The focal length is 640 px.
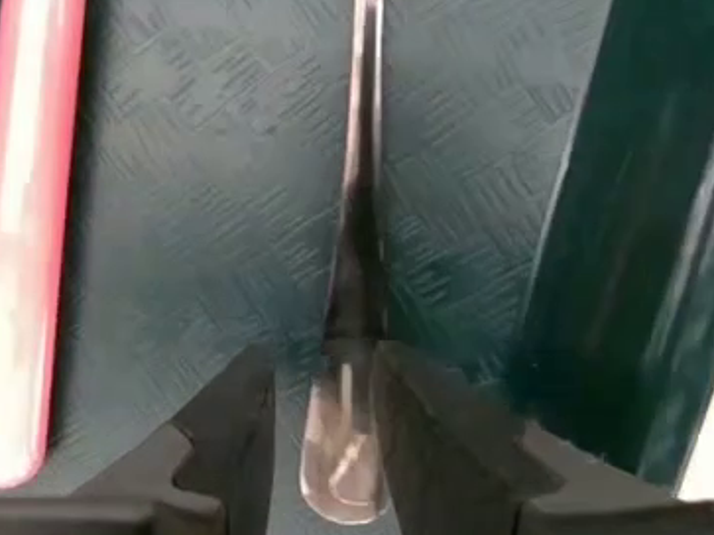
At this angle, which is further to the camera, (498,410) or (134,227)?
(134,227)

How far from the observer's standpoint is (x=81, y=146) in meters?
0.10

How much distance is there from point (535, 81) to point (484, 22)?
12mm

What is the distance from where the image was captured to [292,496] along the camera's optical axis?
116mm

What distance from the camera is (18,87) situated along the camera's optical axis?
90 mm

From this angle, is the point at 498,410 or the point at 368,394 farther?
the point at 368,394

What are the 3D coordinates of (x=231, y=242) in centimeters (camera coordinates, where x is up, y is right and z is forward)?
(0.4, -2.2, 10.6)

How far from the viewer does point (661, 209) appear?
101 millimetres

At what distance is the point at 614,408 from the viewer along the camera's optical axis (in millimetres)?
105

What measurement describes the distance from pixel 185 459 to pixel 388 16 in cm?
7.1

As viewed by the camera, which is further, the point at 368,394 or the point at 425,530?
the point at 368,394

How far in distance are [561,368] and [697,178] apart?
0.04m

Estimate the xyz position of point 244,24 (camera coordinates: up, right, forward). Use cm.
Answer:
(3.8, -1.8, 9.8)

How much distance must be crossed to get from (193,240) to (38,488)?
0.195 feet

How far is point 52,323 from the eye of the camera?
0.10 metres

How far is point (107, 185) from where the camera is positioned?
104 mm

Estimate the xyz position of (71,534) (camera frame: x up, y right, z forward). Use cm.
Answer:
(-1.5, -1.6, 3.3)

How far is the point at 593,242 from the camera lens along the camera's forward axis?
105 mm

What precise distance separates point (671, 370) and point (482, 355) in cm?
2.7

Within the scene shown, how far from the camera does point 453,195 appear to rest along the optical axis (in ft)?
0.34

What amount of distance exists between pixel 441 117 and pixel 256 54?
0.101 ft
